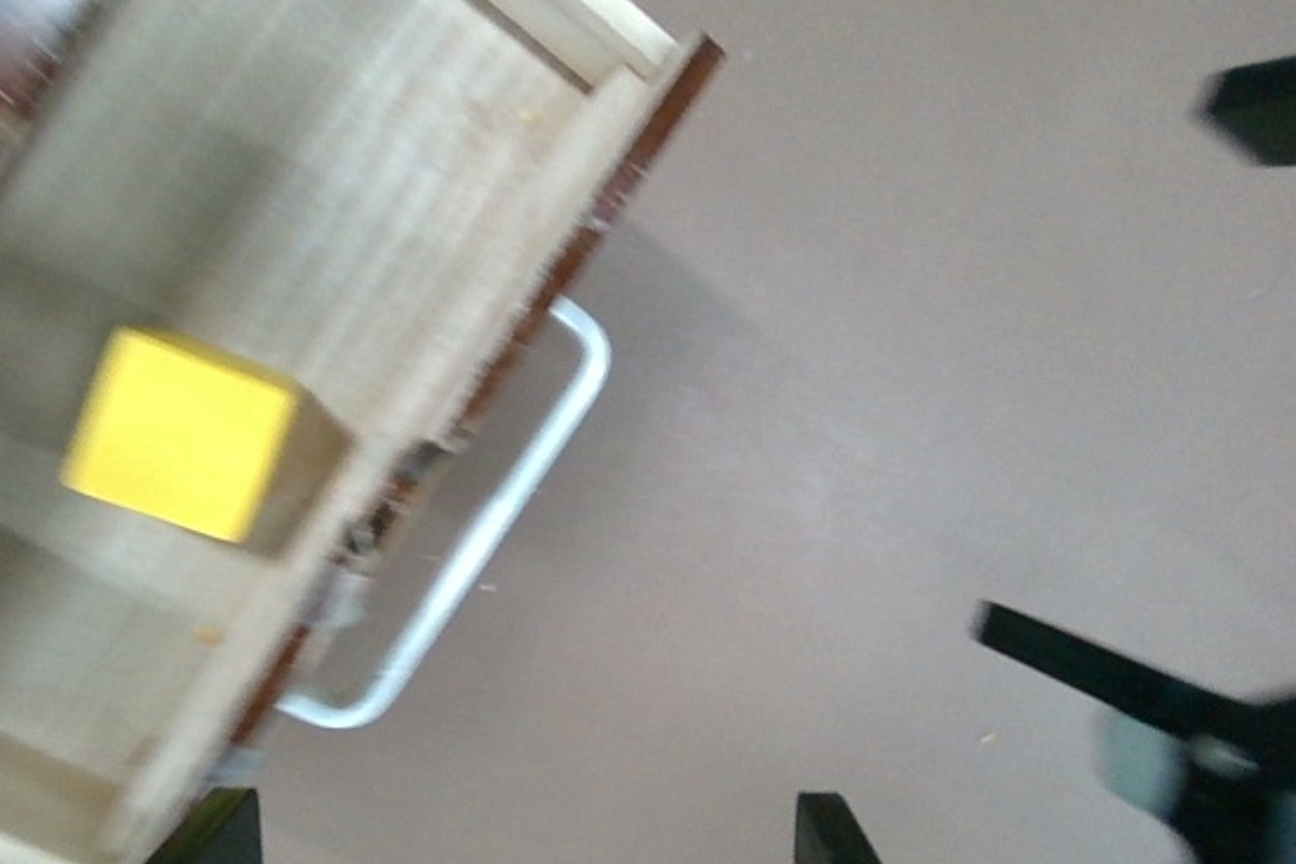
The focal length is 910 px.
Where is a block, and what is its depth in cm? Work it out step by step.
Location: (205, 440)
Edges: (88, 399), (324, 478)
Apparent size = √((324 − 88)² + (478 − 399)²) = 249 px
Real size ≈ 7.7 cm
Distance from the camera = focal length × real size / apparent size = 910 × 7.7 / 249 = 28.1 cm
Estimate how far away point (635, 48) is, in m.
0.270
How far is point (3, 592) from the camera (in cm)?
30.4
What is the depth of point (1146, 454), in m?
0.532
